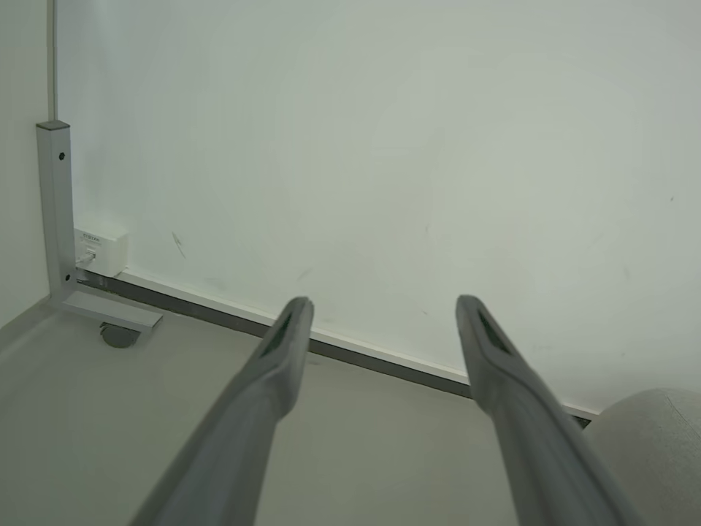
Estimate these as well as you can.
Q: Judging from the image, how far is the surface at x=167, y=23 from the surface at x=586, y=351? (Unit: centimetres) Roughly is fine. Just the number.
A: 103
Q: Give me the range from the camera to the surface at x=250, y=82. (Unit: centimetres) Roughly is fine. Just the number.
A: 60
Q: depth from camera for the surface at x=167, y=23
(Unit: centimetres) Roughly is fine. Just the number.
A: 58
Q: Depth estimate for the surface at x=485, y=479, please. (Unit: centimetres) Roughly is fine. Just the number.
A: 66
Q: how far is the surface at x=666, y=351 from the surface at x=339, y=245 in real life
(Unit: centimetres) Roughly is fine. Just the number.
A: 79
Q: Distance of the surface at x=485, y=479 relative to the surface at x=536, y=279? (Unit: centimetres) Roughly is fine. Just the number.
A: 42
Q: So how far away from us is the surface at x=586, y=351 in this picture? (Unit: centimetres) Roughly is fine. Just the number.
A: 76
